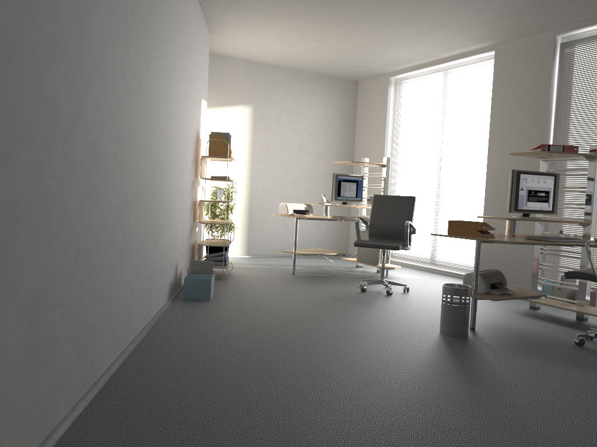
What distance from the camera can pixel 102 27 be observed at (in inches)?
93.9

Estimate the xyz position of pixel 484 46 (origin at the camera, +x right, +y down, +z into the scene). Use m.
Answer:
(2.35, -2.24, 6.53)

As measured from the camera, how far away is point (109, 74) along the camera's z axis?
99.0 inches

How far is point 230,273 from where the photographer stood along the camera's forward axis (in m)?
6.30

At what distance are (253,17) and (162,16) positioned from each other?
2.41 meters

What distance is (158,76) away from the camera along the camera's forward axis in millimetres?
3657

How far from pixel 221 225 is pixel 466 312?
4087 millimetres

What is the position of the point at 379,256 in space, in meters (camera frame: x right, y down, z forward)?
(1.04, 0.43, 6.64)

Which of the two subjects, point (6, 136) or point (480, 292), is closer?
point (6, 136)

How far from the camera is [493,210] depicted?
645cm

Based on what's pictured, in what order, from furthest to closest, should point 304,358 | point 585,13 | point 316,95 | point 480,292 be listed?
point 316,95, point 585,13, point 480,292, point 304,358

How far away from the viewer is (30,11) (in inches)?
65.4

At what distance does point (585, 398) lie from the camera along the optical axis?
107 inches

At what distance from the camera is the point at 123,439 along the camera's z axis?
202cm

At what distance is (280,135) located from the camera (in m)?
8.17

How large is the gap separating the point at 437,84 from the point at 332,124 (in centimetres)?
187

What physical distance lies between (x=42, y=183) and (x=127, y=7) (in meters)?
1.41

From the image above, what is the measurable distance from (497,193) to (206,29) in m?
4.08

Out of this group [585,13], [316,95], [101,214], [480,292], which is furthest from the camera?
[316,95]

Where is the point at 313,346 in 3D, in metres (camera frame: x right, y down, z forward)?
(0.10, 0.81, 3.42)

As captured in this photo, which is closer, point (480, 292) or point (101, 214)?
point (101, 214)

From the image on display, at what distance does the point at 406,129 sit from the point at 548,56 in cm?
242

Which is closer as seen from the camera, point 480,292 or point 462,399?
point 462,399
